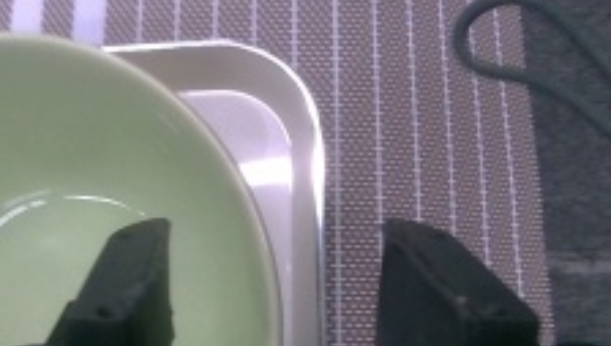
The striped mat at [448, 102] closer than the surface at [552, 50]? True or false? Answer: true
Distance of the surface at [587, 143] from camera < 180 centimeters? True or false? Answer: true
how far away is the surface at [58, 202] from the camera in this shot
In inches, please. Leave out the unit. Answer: 6.5
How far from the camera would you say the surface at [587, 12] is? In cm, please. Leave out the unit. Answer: 92.8
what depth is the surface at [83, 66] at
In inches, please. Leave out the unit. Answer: 4.7
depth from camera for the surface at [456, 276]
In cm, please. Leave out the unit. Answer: 8.2
